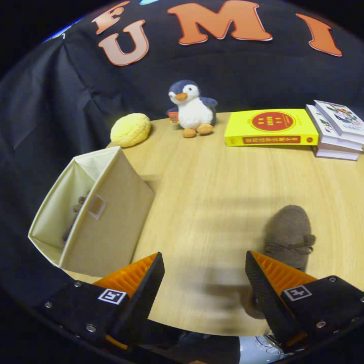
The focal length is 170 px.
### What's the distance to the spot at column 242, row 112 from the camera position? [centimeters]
50.3 centimeters.

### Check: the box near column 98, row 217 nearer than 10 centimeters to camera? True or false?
False.

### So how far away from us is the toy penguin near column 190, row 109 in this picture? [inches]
19.3 inches.

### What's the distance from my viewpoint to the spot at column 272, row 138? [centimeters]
37.7 centimeters.

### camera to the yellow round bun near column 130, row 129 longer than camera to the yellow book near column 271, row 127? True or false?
True.

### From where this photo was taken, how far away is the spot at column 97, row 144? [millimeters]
987 millimeters.

